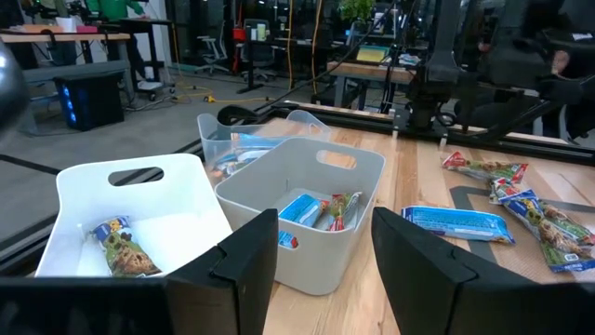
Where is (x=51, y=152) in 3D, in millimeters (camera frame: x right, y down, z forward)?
(-2003, -145, 2401)

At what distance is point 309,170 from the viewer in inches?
17.56

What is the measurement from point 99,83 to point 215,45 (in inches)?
115.11

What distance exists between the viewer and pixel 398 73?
1.738 metres

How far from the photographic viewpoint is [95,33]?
2.944 m

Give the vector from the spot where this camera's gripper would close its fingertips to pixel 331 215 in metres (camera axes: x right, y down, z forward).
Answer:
(0.030, 0.039, 0.275)

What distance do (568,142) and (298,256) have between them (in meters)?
0.769

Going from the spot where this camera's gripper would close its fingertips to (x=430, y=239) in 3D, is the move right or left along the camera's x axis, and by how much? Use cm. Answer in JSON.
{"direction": "right", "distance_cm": 2.4}

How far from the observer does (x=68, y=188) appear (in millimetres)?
305

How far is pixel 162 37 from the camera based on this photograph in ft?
14.870

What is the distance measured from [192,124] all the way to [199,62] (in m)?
2.843

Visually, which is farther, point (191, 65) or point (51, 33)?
point (191, 65)

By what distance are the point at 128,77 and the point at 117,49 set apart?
1.063ft

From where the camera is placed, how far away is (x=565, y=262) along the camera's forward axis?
0.327 m

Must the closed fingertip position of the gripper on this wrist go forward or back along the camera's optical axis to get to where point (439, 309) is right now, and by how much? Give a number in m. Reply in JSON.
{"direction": "back", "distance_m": 0.045}

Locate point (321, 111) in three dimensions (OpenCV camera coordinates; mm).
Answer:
(58, -159, 817)

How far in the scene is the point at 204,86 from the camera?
469.1cm

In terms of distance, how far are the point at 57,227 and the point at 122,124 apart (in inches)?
129.32

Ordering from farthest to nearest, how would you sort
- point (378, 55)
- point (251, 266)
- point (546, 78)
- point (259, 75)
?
point (259, 75), point (378, 55), point (546, 78), point (251, 266)

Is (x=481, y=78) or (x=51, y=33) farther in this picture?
(x=51, y=33)

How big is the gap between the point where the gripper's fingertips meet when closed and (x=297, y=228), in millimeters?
143

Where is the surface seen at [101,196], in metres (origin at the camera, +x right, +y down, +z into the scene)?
(-0.221, 0.030, 0.334)

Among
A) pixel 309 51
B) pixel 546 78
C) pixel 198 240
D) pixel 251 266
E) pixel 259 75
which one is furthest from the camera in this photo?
pixel 259 75

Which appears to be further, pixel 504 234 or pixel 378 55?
pixel 378 55

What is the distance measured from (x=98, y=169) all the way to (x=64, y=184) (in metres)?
0.034

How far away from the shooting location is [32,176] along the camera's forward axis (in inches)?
80.36

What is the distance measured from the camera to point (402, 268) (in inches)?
3.22
